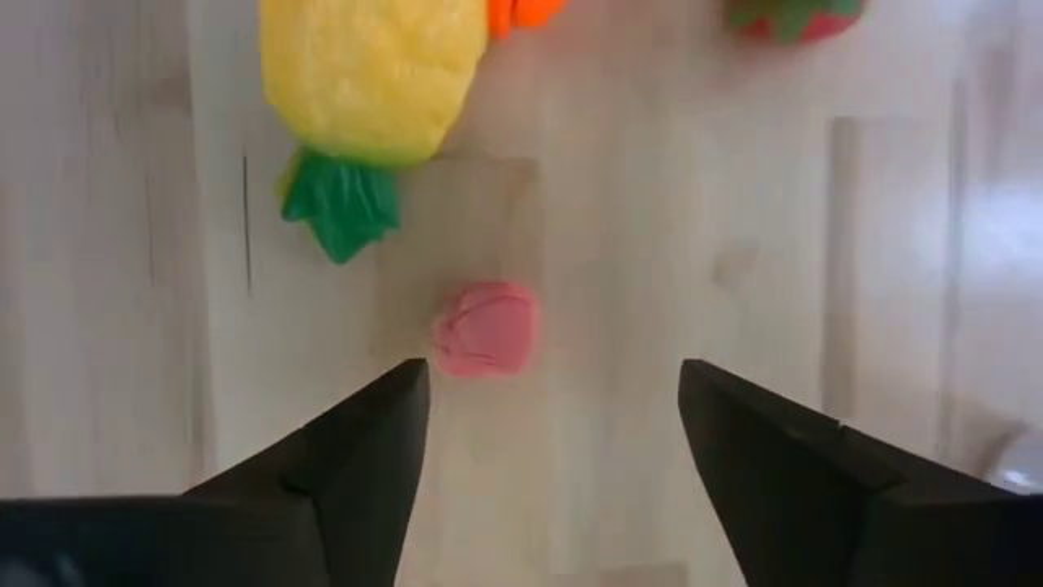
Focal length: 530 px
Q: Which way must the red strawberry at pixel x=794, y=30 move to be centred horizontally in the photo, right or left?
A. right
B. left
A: B.
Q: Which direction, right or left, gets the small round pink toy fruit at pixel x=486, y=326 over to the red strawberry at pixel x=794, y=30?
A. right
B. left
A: A.
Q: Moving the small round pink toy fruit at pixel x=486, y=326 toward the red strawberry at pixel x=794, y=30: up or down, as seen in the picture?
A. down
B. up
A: B.
